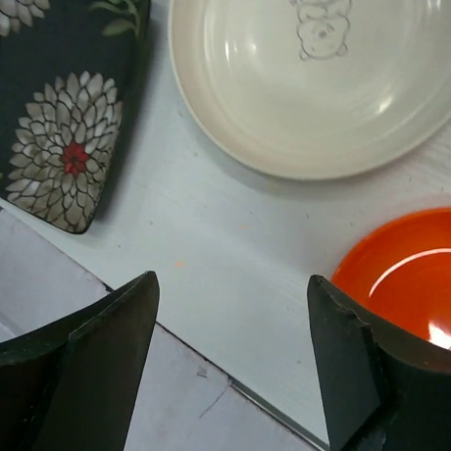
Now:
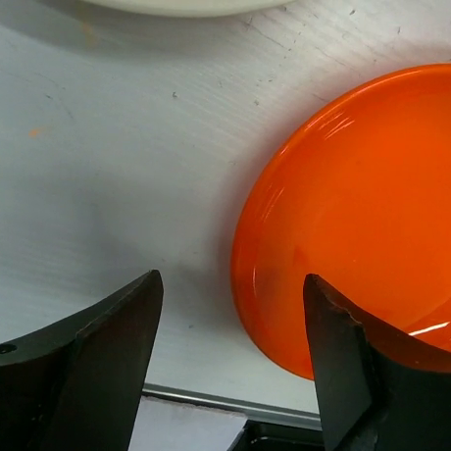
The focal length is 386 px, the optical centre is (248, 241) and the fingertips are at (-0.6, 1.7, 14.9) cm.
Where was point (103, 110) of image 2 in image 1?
[273, 220]
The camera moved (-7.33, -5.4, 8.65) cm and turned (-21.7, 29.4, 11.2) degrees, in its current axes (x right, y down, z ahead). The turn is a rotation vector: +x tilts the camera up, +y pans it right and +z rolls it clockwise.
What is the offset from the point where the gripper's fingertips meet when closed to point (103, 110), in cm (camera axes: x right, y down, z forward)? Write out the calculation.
Match in image 1: (273, 220)
Lens distortion: small
Corrected for the turn = (273, 220) rotated by (21.7, -29.4, -11.2) degrees = (29, 65)
Shift in x = 29 − 103 = -74 px
Pixels from centre = 29 − 248 = -219 px
Depth = (focal length × move right − pixels from centre × move ahead) / shift = (386 × (-7.33) − (-219) × 8.65) / (-74) = (-2829.38 − (-1894.35)) / (-74) = -935.03 / (-74) = 12.6 cm
Right of the camera = (x − centre x) × depth / focal length = (103 − 248) × 12.6 / 386 = -4.7 cm
Down from the camera = (y − centre y) × depth / focal length = (110 − 241) × 12.6 / 386 = -4.3 cm
From the fingertips = (right, down, depth) − fingertips = (-4.7, -4.3, 12.6) − (-0.6, 1.7, 14.9) = (-4.1, -6.0, -2.3) cm
Would closing now pinch that exact spot? no
